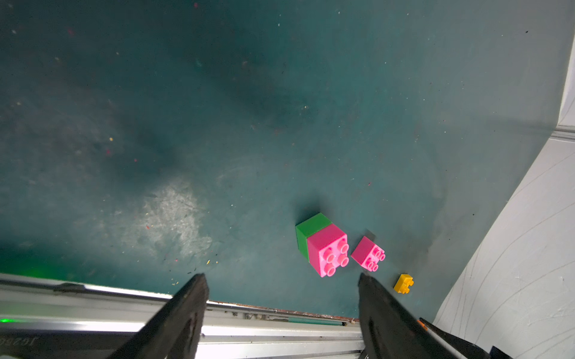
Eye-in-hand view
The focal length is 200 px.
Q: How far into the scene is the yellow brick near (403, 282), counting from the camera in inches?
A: 14.7
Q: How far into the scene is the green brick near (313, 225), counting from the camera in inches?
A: 7.8
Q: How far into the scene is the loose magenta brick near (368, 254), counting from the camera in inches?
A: 10.1
